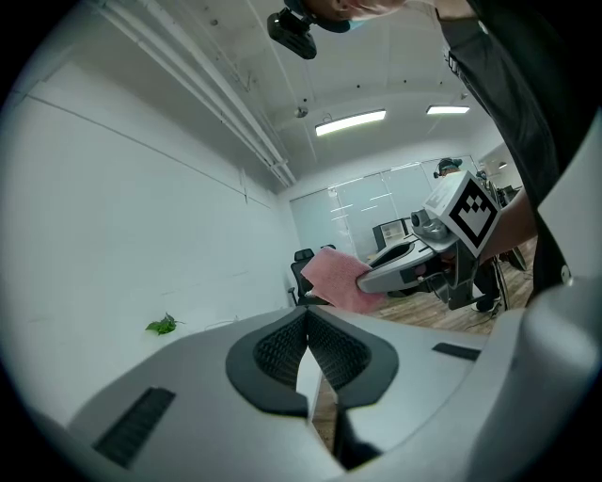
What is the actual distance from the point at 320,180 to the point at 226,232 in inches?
91.88

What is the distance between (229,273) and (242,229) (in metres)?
0.611

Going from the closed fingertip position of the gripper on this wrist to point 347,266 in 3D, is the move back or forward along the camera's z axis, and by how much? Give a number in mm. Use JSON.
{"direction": "forward", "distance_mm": 96}

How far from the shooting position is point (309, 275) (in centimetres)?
22.6

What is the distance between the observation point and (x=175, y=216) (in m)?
0.884

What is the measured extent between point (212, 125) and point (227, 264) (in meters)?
1.899

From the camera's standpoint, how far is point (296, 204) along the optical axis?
3120mm

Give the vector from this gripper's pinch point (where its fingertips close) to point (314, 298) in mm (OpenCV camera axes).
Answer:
(166, 825, 1891)

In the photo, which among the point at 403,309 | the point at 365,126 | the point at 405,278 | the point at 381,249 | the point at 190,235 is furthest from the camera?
the point at 365,126

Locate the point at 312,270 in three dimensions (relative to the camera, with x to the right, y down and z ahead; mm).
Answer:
(16, 51, 226)

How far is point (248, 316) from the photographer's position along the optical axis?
1357 mm

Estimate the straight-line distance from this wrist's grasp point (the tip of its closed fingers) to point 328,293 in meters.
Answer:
0.110

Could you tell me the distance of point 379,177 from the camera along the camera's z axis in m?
2.713

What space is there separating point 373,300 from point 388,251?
82 mm

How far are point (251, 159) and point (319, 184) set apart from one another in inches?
58.91

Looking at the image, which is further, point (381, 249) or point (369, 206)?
point (369, 206)

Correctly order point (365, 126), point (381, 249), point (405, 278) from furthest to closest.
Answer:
point (365, 126) → point (381, 249) → point (405, 278)

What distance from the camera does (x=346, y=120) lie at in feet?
5.595

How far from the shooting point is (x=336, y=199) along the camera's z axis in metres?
2.924

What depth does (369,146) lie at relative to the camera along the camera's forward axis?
274.9cm

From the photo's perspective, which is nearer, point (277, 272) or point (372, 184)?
point (277, 272)

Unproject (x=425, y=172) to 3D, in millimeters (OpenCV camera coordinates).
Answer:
(2791, -1520, 2461)

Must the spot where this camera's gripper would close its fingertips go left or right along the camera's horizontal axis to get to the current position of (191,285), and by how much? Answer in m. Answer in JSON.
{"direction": "left", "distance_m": 0.846}

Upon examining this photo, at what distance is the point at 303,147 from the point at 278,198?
4.482 ft

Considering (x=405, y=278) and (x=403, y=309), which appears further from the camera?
(x=403, y=309)

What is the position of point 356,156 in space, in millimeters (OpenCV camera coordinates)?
(1191, -1857, 2819)

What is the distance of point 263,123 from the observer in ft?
6.238
